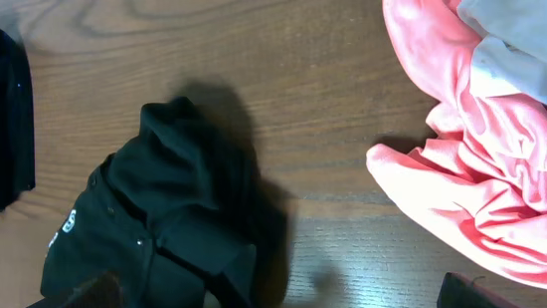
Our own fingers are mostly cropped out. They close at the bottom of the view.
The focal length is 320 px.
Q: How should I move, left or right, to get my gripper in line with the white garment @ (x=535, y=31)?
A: Right.
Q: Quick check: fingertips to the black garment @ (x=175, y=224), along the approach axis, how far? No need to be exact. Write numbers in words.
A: Fifteen centimetres.
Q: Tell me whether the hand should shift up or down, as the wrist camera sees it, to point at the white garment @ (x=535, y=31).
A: Up.
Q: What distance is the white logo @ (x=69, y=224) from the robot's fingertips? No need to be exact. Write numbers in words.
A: Thirty-one centimetres.
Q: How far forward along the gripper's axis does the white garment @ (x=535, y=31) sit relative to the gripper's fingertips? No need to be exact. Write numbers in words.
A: Thirteen centimetres.
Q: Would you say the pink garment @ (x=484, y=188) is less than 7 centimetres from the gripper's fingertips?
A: No.
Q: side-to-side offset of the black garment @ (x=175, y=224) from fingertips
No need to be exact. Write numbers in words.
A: Nine centimetres left.
